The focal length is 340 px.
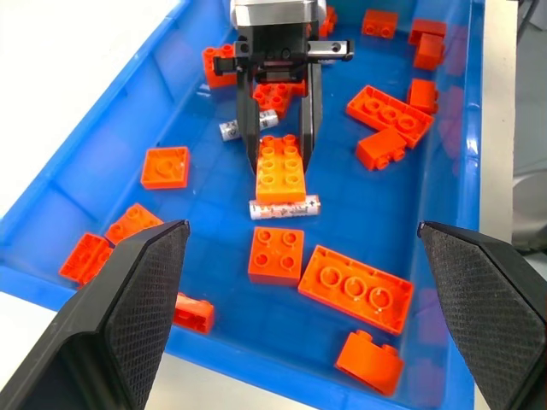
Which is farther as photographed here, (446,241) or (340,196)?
(340,196)

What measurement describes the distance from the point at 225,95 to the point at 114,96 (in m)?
0.099

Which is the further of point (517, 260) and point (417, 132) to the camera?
point (417, 132)

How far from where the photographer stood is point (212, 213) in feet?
0.758

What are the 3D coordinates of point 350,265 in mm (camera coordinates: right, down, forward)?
(45, 34, 194)

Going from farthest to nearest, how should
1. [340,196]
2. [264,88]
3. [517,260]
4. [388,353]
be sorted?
[264,88] > [340,196] > [388,353] > [517,260]

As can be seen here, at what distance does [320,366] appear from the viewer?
17.8 cm

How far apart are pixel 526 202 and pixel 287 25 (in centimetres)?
33.4

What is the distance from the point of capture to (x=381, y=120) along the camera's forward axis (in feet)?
0.836

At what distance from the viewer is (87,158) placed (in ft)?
0.669

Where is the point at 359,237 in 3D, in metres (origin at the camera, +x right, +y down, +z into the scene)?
(0.056, 0.019, 0.216)

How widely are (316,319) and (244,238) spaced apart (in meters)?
0.068

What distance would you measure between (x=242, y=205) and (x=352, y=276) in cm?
8.8

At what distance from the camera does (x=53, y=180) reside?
18.5 centimetres

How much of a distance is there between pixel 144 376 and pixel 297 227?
0.529 ft

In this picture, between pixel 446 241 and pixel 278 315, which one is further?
pixel 278 315

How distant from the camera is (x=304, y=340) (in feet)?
0.609

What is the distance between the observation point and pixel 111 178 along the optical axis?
0.741ft

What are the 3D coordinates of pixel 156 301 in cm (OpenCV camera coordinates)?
(-2.6, 2.1, 7.5)

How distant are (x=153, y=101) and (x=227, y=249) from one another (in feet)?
0.420

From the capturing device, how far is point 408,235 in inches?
8.45

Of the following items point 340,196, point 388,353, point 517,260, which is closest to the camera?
point 517,260

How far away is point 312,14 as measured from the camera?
0.603 feet
